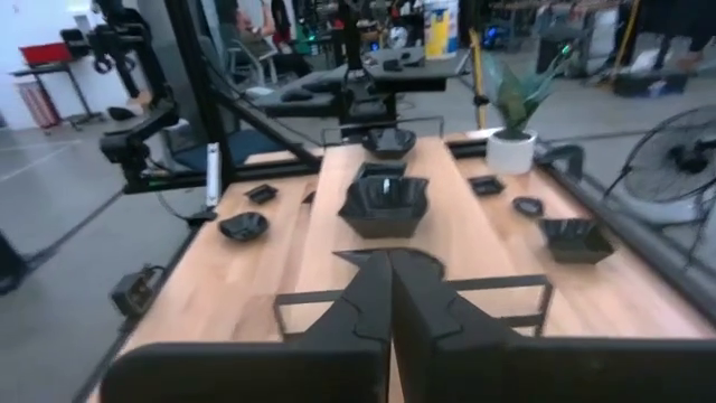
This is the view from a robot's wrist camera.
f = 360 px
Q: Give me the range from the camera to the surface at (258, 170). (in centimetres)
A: 91.9 cm.
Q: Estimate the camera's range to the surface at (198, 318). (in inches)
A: 20.2 in.
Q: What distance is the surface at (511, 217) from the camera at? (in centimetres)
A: 64.2 cm.
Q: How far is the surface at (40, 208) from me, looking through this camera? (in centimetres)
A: 285.5 cm.
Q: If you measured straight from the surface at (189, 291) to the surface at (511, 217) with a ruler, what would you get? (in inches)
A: 21.8 in.
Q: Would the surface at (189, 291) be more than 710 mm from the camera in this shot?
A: No.
